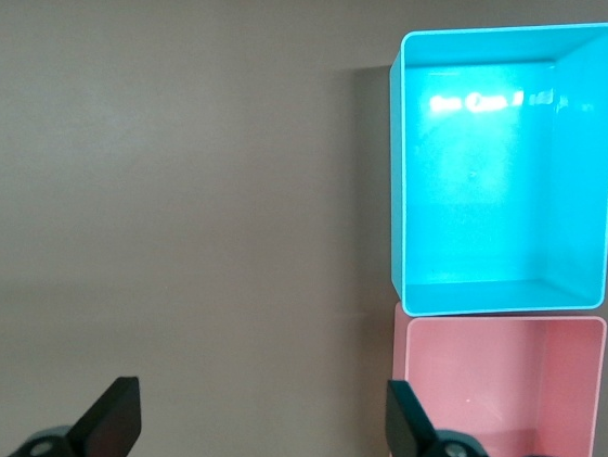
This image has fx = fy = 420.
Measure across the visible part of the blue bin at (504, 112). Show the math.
Real span ≈ 31.7 cm
Opposite edges: (506, 28), (508, 310)
Span in the image = √((508 - 506)² + (310 - 28)²) = 282 px
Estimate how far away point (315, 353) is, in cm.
60.7
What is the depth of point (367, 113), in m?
0.556
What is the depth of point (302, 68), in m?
0.549
